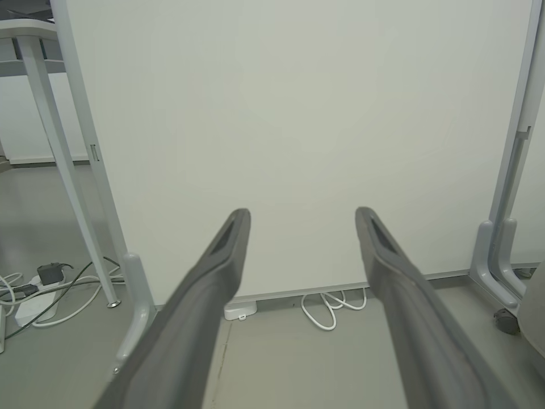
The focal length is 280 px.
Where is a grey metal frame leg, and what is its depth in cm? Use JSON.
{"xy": [29, 46], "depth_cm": 61.4}
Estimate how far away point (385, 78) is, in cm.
60.6
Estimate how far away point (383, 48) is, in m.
0.58
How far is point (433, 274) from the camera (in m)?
0.82
